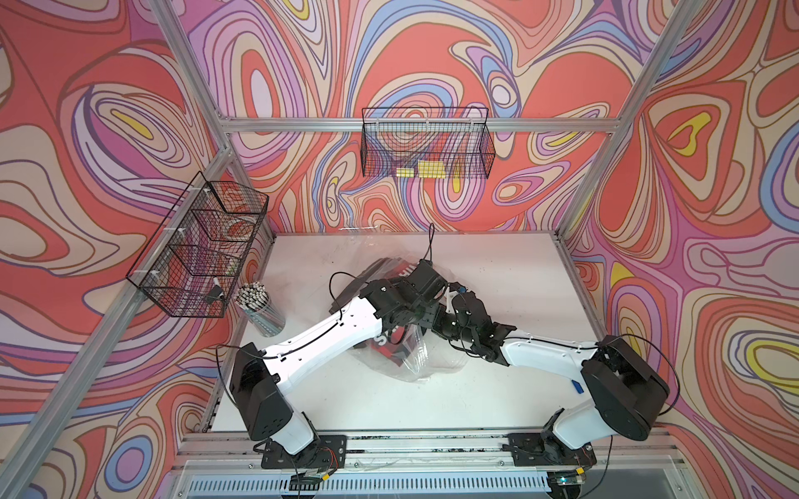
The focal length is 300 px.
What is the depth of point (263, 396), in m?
0.40
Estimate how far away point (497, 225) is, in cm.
126.2
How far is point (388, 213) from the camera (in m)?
1.20
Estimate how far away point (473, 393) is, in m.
0.86
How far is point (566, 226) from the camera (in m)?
1.22
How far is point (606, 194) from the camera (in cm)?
102.2
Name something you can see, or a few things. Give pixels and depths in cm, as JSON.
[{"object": "aluminium frame rail front", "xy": [399, 465], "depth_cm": 73.9}, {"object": "yellow sticky note pads", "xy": [426, 170], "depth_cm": 84.7}]
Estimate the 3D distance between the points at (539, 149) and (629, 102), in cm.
25.3
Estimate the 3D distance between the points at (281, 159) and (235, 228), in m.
0.29
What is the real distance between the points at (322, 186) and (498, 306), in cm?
74.8
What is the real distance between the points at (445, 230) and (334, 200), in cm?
45.9
